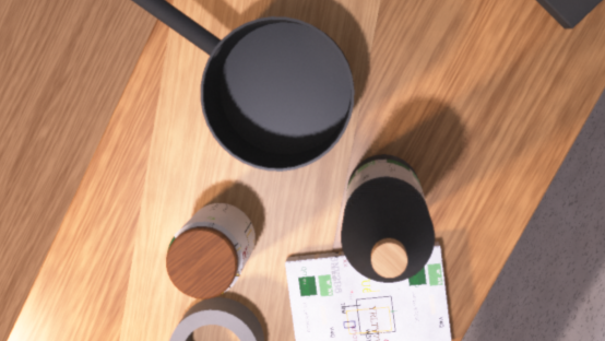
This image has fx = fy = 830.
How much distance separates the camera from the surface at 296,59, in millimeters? 985
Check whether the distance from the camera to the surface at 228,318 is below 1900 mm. yes
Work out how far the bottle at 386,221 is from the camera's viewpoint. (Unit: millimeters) 741
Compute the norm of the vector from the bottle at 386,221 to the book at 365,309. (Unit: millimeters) 297
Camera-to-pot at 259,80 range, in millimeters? 993
